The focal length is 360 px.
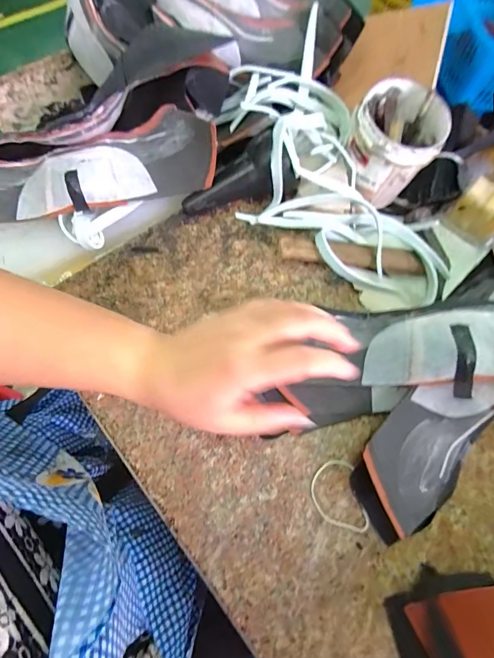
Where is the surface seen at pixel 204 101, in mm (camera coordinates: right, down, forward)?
(-48, -259, 406)

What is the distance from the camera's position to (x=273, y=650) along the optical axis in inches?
10.64

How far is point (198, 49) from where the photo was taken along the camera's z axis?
324 mm

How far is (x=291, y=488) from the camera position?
0.313 metres

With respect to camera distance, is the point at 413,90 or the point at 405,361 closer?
the point at 405,361

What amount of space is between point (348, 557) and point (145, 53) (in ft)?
1.596

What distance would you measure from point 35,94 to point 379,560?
62.7cm

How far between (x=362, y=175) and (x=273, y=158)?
109 mm

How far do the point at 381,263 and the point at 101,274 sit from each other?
1.009 feet

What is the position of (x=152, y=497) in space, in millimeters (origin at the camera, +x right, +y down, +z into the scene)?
(-81, 144, 306)

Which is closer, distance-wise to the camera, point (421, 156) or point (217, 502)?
point (217, 502)

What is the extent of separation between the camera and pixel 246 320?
0.764 feet

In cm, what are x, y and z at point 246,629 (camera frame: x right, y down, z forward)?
(-0.1, 23.1, 27.5)

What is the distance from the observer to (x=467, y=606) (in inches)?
9.87

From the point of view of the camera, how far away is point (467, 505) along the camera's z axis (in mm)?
313

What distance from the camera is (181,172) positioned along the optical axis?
1.285 ft

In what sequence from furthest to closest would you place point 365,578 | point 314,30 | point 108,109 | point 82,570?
point 314,30 → point 108,109 → point 365,578 → point 82,570

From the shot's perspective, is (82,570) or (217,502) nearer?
(82,570)

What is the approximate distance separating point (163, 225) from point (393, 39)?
14.38 inches

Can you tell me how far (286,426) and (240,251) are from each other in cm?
22.1

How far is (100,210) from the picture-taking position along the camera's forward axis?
38.9 centimetres

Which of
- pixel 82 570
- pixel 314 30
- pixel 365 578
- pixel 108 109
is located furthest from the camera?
pixel 314 30

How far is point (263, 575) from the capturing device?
288mm
